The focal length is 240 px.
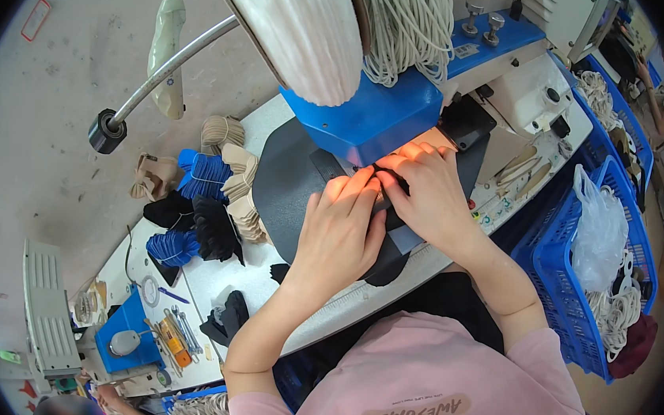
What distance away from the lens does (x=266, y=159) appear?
1.024 ft

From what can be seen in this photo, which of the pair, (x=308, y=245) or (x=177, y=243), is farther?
(x=177, y=243)

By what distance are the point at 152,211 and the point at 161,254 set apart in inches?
4.38

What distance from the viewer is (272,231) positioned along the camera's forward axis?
0.949ft

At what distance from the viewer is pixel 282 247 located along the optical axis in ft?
0.925

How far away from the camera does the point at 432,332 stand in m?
0.378

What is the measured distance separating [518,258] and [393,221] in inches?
23.97

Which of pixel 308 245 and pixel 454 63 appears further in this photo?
pixel 308 245

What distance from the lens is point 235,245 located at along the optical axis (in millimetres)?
446

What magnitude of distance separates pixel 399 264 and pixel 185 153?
49.8cm

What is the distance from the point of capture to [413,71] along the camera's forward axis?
172 millimetres

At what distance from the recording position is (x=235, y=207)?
0.413 meters

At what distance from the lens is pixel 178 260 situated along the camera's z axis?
0.461 m

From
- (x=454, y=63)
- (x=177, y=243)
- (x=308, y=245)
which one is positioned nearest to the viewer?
(x=454, y=63)

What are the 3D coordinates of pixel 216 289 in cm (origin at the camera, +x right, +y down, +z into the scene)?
(-26.5, 18.6, 48.9)

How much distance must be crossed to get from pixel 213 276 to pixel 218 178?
0.222m

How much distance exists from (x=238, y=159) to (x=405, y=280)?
0.397m

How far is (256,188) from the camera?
0.306 meters

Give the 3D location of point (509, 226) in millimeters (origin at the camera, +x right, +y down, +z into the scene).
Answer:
(652, 66, 717)

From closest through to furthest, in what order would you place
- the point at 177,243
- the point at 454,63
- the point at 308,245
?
the point at 454,63 < the point at 308,245 < the point at 177,243

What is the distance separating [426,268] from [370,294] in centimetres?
11.3

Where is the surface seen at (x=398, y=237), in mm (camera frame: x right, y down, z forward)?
(72, 32, 256)
